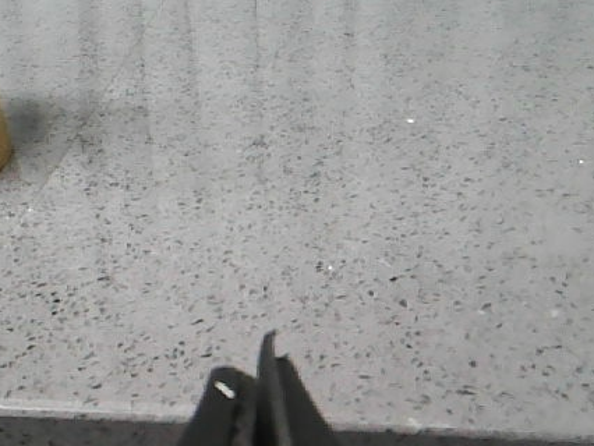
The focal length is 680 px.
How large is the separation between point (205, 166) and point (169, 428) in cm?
12.9

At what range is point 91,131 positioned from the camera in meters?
0.308

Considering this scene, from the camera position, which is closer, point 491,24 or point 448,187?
point 448,187

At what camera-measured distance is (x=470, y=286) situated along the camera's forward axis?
21.4 cm

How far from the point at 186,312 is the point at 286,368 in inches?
3.95

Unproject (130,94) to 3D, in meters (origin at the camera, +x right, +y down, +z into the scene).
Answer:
(-0.084, -0.065, 0.341)

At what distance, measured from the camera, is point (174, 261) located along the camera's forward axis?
227 mm

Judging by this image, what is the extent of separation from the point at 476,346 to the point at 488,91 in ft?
0.557

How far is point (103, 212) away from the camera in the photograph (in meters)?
0.253

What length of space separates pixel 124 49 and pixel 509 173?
9.21 inches

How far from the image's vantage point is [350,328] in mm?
200

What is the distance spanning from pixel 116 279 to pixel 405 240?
0.097 meters

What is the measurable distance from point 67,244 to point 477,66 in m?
0.222

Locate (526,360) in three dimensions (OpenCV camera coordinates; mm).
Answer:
(61, 37, 189)

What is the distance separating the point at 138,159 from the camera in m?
0.285

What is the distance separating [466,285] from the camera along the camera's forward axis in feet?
0.705

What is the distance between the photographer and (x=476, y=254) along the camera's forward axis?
227 mm

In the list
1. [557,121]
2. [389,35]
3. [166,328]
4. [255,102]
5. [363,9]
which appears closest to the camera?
[166,328]

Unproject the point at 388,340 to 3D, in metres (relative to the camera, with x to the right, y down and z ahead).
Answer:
(0.026, 0.033, 0.196)

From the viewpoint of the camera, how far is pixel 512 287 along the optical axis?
21.3cm

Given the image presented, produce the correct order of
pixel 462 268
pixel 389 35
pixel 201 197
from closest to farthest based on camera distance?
1. pixel 462 268
2. pixel 201 197
3. pixel 389 35

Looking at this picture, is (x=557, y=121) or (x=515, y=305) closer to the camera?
(x=515, y=305)

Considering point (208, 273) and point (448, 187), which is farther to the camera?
point (448, 187)
